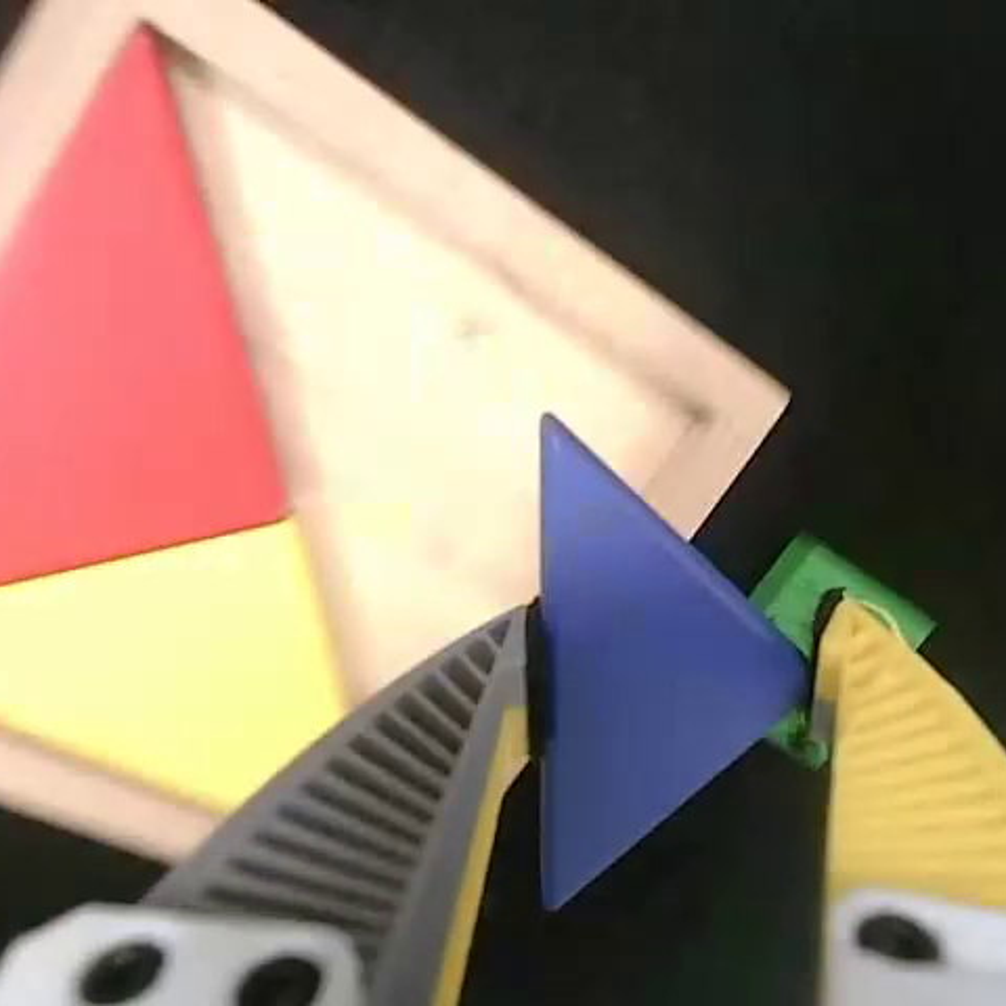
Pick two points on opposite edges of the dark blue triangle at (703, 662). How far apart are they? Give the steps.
Real span ~ 3.3 cm
Edges: (545, 662), (803, 662)
Apparent span = 803 - 545 = 258 px
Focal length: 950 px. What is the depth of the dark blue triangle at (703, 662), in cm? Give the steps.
Depth = focal length * real span / apparent span = 950 * 3.3 / 258 = 12.2 cm
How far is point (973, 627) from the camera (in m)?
0.20
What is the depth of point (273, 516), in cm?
14.8
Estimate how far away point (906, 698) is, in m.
0.11
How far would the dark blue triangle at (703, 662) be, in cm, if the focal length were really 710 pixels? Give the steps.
Depth = focal length * real span / apparent span = 710 * 3.3 / 258 = 9.1 cm
